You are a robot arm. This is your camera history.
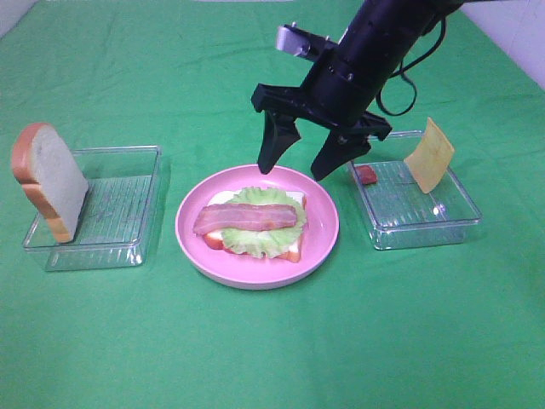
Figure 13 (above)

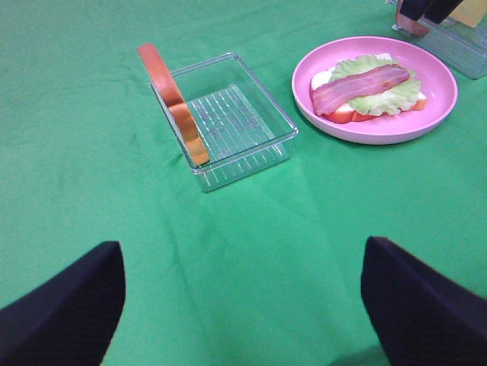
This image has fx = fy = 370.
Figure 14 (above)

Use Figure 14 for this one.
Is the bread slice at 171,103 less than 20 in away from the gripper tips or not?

Yep

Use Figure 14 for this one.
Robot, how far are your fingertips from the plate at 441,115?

About 17.0 in

